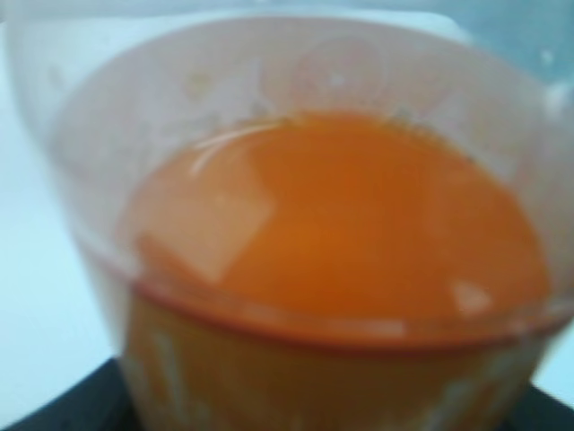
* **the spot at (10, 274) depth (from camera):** 22.3 cm
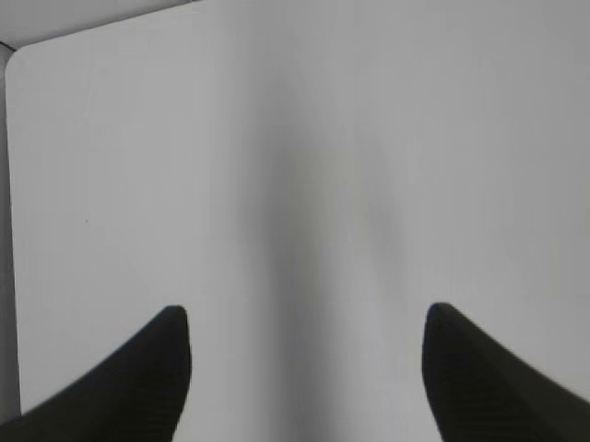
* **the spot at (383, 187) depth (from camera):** 38.8 cm
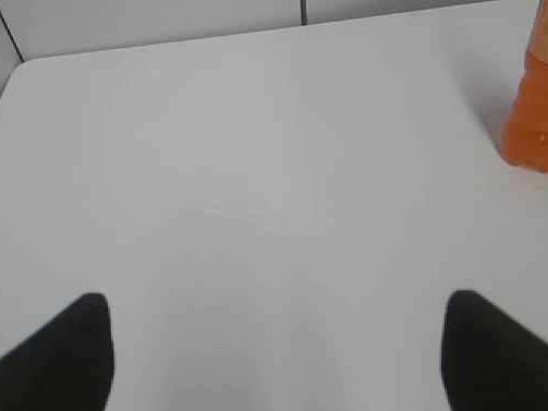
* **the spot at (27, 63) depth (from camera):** 71.5 cm
